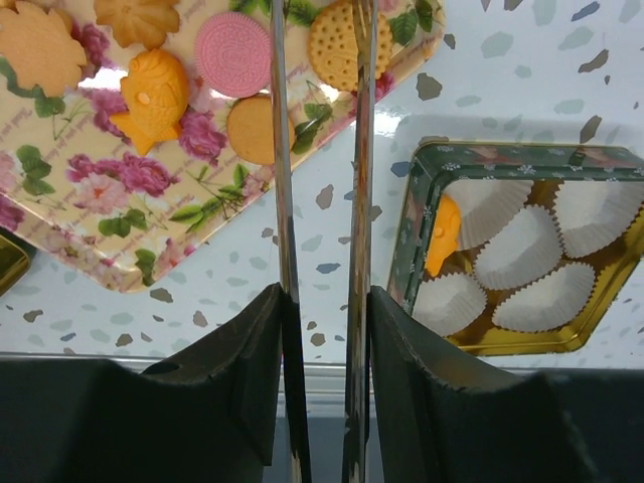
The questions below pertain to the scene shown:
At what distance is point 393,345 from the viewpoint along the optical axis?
0.303ft

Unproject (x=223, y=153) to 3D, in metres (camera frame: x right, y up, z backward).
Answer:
(-0.069, 0.061, -0.258)

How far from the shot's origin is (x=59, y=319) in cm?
33.3

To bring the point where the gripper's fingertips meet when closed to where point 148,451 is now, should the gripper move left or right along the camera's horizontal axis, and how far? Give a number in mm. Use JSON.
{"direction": "left", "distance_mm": 19}

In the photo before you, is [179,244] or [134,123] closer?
[134,123]

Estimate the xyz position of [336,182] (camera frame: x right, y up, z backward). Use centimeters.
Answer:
(0.5, 4.7, -28.4)

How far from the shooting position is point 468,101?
25.9cm

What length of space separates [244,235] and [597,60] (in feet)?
0.877

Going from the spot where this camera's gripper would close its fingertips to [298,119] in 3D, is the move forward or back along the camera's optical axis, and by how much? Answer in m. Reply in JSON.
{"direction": "forward", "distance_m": 0.102}

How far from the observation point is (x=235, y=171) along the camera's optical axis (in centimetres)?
26.8

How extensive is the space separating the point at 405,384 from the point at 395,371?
11 mm

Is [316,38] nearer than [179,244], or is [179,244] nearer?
[316,38]

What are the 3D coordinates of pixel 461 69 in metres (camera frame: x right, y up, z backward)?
(0.082, 0.111, -0.246)

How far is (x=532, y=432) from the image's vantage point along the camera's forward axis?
0.038 m

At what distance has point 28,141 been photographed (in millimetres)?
240

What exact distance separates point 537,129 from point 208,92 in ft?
0.728

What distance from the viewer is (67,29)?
0.197m

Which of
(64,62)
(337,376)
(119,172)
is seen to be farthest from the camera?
(337,376)

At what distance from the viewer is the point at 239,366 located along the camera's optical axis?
7.6 centimetres

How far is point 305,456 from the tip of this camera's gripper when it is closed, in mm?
55

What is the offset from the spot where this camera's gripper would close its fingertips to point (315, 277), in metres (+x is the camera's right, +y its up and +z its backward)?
(-0.011, -0.007, -0.185)

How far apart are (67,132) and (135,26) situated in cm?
8.3

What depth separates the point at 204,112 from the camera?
24.0 centimetres

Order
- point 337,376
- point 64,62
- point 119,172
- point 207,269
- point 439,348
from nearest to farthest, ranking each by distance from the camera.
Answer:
point 439,348
point 64,62
point 119,172
point 207,269
point 337,376

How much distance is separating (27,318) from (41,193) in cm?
13.2

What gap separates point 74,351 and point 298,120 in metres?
0.296
